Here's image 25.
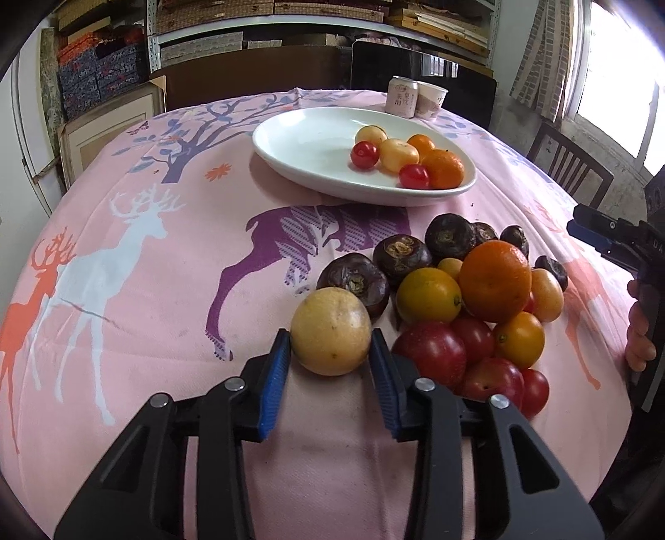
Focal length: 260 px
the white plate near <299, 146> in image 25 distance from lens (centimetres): 28.1
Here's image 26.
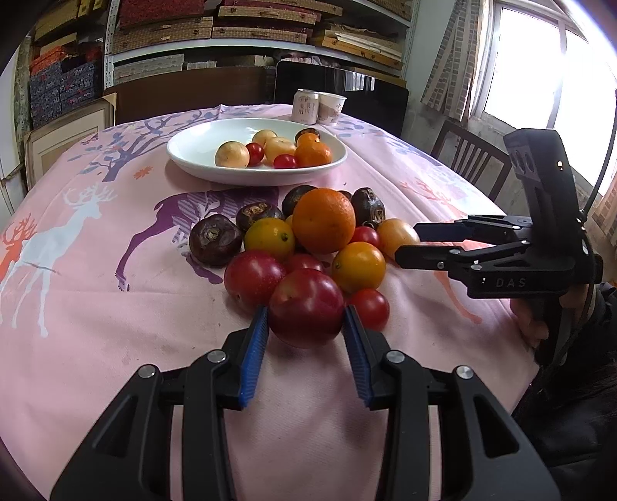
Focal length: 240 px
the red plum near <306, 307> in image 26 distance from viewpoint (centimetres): 10.7
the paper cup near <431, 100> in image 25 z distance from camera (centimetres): 42.1
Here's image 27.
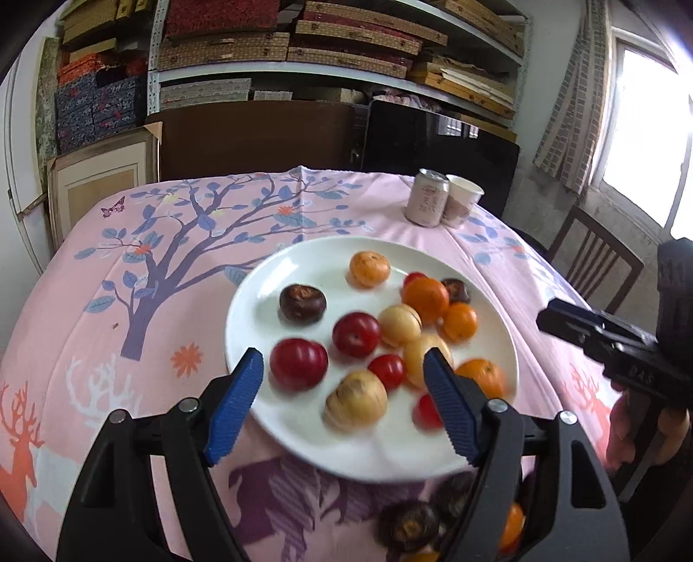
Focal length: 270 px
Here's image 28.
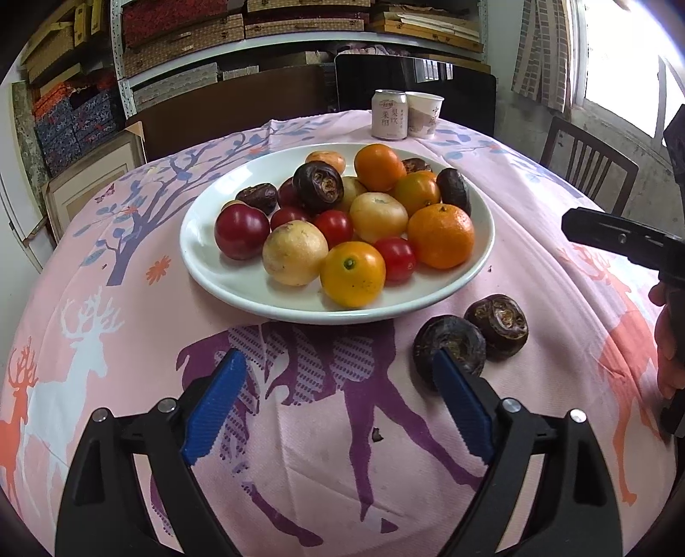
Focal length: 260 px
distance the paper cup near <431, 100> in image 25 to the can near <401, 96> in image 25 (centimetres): 7.1
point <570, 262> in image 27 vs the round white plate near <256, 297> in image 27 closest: round white plate near <256, 297> in image 27
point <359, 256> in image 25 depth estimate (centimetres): 15.2
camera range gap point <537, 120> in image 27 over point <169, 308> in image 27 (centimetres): 81.7
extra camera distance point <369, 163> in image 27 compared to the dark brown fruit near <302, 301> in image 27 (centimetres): 83.2
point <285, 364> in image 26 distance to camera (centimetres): 12.3
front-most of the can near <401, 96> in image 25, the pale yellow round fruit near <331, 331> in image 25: pale yellow round fruit
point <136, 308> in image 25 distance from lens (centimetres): 13.5
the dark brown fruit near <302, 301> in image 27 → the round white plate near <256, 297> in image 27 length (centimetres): 4.0
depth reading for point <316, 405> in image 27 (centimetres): 17.7
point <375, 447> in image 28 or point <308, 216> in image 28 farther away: point <308, 216> in image 28
